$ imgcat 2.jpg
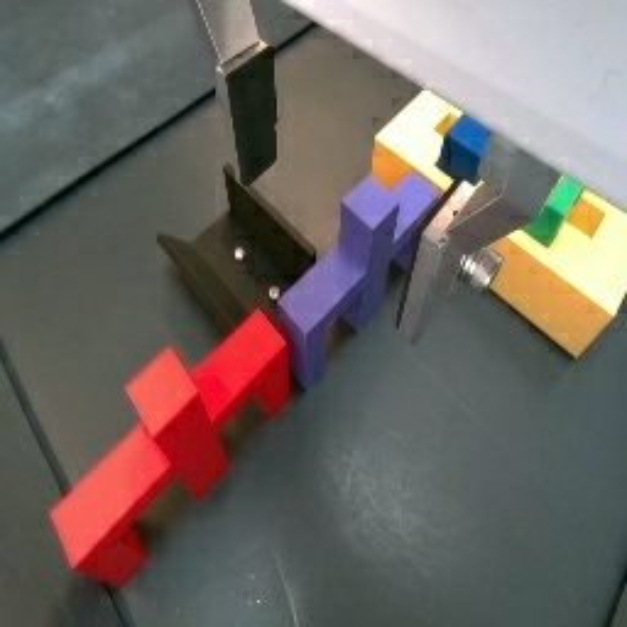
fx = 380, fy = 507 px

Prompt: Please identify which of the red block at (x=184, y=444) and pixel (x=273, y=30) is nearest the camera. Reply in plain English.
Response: Of the two, the red block at (x=184, y=444) and pixel (x=273, y=30), the one nearest the camera is the red block at (x=184, y=444).

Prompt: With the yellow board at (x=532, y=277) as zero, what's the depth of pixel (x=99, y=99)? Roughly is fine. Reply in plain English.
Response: The distance from the camera to pixel (x=99, y=99) exceeds that to the yellow board at (x=532, y=277) by 0.11 metres.

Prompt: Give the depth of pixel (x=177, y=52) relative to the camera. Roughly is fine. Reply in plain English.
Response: The estimated depth of pixel (x=177, y=52) from the camera is 0.47 metres.

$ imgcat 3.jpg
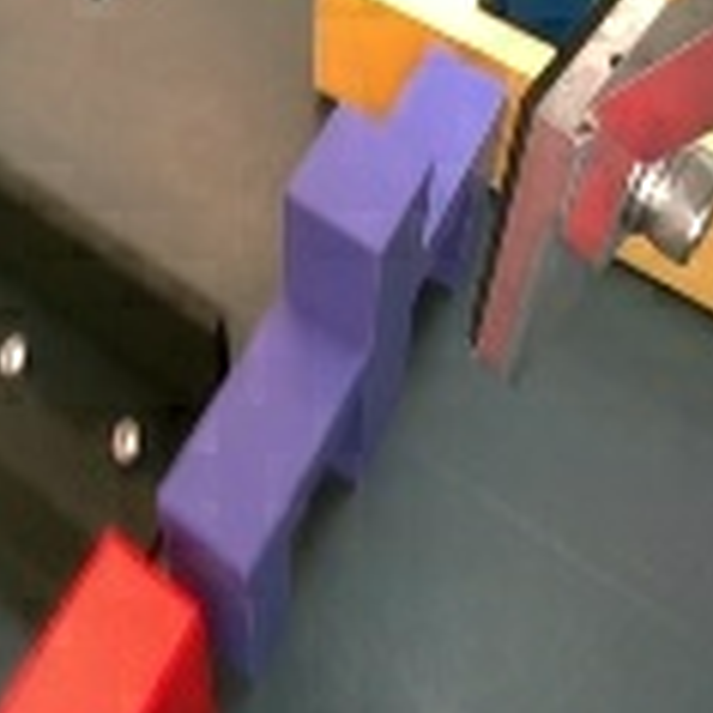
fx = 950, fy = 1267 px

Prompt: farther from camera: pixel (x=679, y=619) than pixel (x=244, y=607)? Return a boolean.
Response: True

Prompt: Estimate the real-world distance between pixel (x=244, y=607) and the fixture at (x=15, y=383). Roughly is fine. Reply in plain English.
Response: Measured point to point, pixel (x=244, y=607) and the fixture at (x=15, y=383) are 0.12 metres apart.

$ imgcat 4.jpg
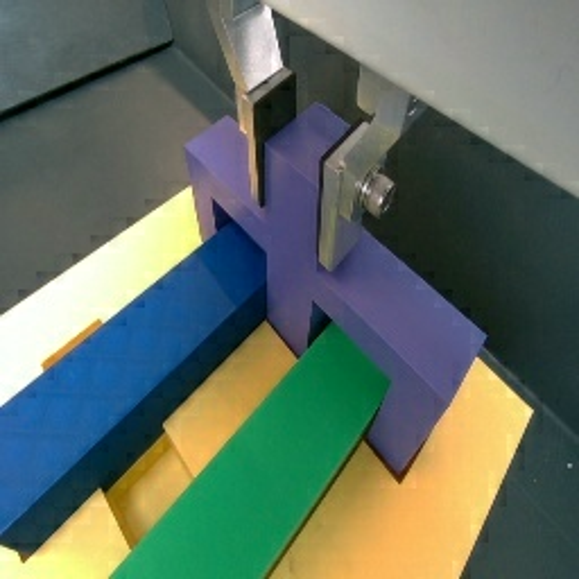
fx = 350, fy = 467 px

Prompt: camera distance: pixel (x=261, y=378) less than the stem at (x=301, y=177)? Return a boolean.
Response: False

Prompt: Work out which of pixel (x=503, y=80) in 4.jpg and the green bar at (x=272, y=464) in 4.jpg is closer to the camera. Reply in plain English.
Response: Of pixel (x=503, y=80) in 4.jpg and the green bar at (x=272, y=464) in 4.jpg, the lower depth value goes to pixel (x=503, y=80) in 4.jpg.

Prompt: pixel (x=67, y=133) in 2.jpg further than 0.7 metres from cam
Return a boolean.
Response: False

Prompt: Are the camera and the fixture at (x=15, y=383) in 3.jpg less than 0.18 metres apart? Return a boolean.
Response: False

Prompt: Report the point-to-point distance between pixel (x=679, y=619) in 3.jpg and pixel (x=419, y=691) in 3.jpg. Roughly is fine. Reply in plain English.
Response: The actual distance between pixel (x=679, y=619) in 3.jpg and pixel (x=419, y=691) in 3.jpg is close to 0.09 metres.

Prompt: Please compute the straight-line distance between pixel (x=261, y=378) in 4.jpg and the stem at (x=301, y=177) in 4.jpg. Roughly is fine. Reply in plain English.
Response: The segment joining pixel (x=261, y=378) in 4.jpg and the stem at (x=301, y=177) in 4.jpg has a length of 0.09 metres.

